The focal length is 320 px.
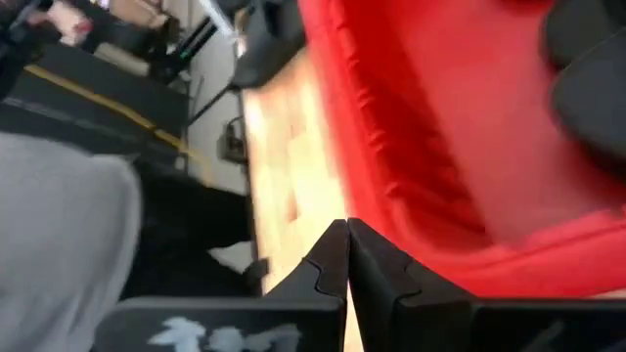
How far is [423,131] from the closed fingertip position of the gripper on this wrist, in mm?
246

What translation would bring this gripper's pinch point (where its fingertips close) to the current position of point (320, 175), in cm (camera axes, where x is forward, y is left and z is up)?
(34.9, 0.0, 2.1)

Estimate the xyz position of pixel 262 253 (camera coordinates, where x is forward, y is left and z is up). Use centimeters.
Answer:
(49.2, 7.9, -11.9)

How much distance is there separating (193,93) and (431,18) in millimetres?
2941

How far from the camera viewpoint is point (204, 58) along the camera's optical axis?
2999 mm

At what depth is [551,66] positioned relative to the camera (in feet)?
0.955

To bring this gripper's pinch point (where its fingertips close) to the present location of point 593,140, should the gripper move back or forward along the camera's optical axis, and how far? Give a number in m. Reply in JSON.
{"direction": "forward", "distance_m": 0.092}

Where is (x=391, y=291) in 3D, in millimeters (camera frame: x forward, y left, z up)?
(60, -15, -22)

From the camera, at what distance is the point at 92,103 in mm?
2358

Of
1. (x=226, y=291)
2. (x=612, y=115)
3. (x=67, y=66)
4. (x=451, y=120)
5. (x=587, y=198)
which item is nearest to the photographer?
(x=612, y=115)

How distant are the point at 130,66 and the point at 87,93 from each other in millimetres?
549

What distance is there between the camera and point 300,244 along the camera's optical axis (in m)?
0.446

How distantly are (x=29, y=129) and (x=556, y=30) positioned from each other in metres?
2.764

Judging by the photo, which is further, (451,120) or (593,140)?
(451,120)

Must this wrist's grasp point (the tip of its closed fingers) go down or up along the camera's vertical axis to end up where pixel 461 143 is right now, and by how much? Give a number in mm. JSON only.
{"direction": "up", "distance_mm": 54}

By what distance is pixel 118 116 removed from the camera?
247.3cm

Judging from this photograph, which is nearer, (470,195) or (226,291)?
(470,195)

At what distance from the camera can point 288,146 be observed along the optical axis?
525 mm

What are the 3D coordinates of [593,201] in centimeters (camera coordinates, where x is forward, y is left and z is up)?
(24.8, -22.2, -2.0)

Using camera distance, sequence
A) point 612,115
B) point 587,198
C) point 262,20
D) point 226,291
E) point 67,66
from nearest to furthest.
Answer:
point 612,115
point 587,198
point 262,20
point 226,291
point 67,66

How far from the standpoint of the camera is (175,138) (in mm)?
2780

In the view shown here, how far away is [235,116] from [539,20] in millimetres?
506

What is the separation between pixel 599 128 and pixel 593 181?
0.250 ft

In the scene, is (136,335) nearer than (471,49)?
Yes

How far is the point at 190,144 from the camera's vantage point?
273.1cm

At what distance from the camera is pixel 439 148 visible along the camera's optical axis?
1.077 feet

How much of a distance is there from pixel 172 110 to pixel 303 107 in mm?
2654
